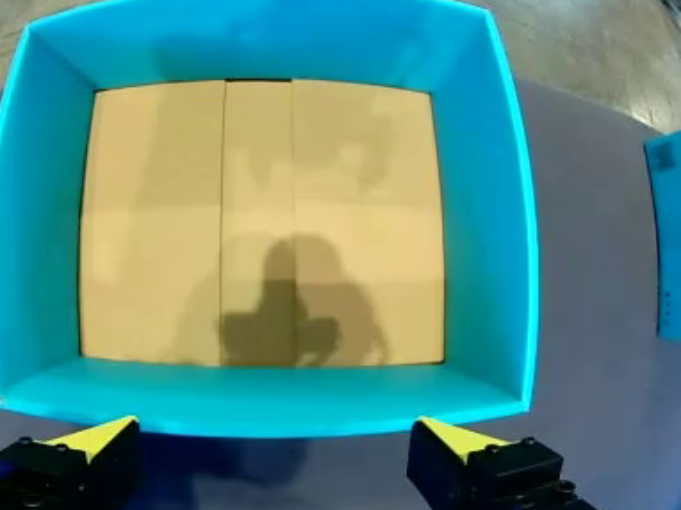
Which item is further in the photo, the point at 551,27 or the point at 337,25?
the point at 551,27

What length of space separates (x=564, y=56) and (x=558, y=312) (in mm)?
1519

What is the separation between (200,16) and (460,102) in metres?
0.230

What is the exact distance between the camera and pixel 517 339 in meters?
0.236

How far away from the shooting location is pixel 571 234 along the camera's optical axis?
400mm

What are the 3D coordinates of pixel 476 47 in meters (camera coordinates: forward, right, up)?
(0.262, 0.118, 0.169)

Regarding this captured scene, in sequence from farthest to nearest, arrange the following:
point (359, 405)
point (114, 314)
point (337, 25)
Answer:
1. point (114, 314)
2. point (337, 25)
3. point (359, 405)

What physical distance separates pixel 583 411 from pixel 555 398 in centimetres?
6.8

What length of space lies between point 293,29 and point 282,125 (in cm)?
10.0

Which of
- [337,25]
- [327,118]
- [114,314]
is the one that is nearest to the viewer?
[337,25]

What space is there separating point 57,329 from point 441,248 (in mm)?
366

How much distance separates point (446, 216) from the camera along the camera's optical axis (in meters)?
0.357

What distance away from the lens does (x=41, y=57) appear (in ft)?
0.679

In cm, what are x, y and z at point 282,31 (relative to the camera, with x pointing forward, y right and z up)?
(26.7, -4.0, 18.4)

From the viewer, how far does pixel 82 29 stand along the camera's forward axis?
0.210m

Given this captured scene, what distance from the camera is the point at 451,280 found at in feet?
1.134

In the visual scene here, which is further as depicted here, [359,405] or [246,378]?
[246,378]

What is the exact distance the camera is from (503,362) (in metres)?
0.251

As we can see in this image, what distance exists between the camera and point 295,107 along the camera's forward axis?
347 millimetres

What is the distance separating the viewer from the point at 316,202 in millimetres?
344

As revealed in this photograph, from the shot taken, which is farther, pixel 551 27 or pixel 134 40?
pixel 551 27

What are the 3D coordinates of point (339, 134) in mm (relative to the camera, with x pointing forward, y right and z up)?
(352, 2, 116)

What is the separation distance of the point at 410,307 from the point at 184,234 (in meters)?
0.221
